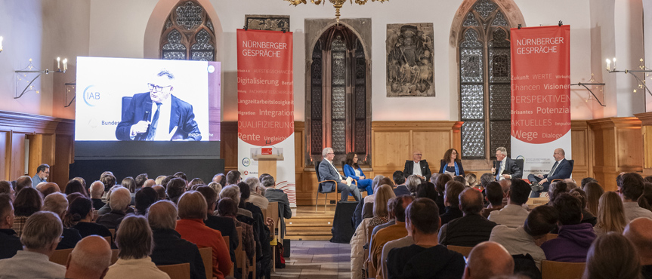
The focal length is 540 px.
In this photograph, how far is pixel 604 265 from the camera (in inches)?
66.6

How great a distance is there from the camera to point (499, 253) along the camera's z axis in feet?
5.97

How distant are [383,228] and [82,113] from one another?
7.27m

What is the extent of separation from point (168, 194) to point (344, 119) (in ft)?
24.8

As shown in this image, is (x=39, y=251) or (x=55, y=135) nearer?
(x=39, y=251)

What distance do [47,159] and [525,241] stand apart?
900 cm

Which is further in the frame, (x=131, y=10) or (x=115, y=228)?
(x=131, y=10)

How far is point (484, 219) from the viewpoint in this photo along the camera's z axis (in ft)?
11.3

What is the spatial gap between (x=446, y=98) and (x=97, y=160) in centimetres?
678

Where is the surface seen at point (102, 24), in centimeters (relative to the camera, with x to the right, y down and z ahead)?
(-453, -234, 1085)

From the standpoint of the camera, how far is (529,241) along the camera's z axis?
2824mm

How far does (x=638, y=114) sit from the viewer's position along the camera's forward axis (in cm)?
913

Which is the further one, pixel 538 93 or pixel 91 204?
pixel 538 93

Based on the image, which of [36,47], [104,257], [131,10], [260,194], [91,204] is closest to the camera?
[104,257]

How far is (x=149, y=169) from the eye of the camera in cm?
961

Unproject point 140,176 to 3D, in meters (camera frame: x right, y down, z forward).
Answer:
(-2.32, 0.47, 6.70)

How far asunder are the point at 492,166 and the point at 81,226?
986cm

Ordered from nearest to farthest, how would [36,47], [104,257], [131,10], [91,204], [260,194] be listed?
[104,257], [91,204], [260,194], [36,47], [131,10]

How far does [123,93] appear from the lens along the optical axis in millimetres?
9422

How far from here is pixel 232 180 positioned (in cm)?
635

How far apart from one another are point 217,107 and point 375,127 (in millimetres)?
3246

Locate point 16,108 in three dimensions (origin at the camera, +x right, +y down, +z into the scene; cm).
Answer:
(-491, -50, 849)

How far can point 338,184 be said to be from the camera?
365 inches
